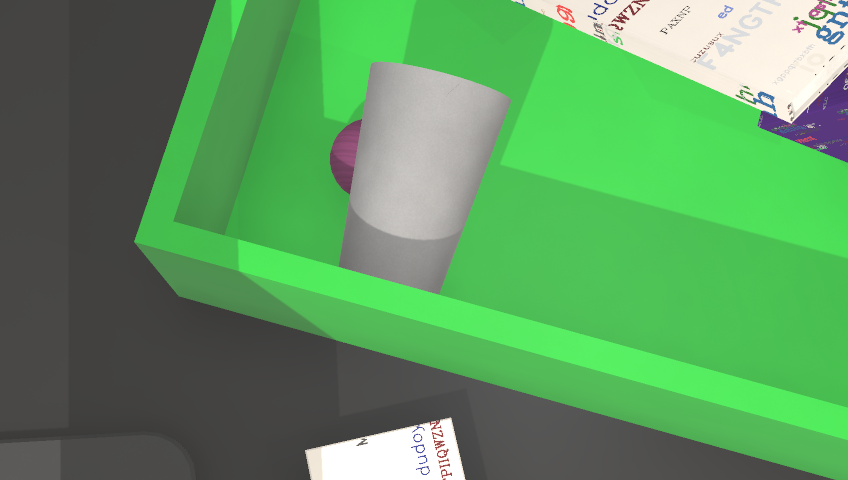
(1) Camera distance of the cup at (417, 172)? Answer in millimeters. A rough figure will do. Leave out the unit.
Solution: 658
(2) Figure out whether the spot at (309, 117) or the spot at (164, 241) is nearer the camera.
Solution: spot at (164, 241)
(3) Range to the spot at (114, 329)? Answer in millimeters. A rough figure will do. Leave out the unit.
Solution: 737
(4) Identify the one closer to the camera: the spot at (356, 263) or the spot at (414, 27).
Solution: spot at (356, 263)
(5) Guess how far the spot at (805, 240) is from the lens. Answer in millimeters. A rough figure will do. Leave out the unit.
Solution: 747
